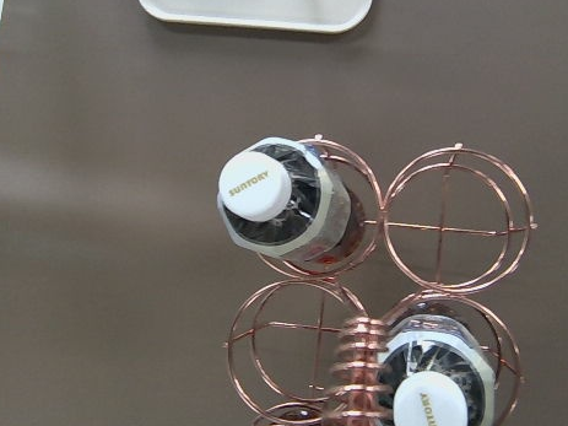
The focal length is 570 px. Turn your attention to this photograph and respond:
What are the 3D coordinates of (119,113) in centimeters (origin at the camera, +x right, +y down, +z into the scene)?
(-15.6, -9.5, 54.6)

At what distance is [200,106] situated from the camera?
21.13 inches

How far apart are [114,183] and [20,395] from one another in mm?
225

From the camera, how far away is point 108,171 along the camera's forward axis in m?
0.549

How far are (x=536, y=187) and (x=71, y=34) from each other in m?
0.456

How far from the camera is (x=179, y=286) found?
54.4cm

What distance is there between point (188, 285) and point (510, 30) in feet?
1.237

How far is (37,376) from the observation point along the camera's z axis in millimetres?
562

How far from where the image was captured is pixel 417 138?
51.4 centimetres

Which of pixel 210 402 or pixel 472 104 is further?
pixel 210 402

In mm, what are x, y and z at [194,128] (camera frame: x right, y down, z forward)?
(-84, -80, 538)

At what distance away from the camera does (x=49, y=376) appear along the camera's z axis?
1.840 ft

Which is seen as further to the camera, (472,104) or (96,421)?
(96,421)

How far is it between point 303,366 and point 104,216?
0.234 meters

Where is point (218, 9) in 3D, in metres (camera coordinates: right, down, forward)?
(-0.061, -0.191, 0.531)

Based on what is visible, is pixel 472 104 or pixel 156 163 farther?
pixel 156 163

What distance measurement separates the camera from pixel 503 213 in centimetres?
50.7

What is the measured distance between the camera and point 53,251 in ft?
1.827

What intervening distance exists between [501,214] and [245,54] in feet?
0.904

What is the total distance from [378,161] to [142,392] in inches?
12.20

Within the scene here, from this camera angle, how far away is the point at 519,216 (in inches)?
19.91
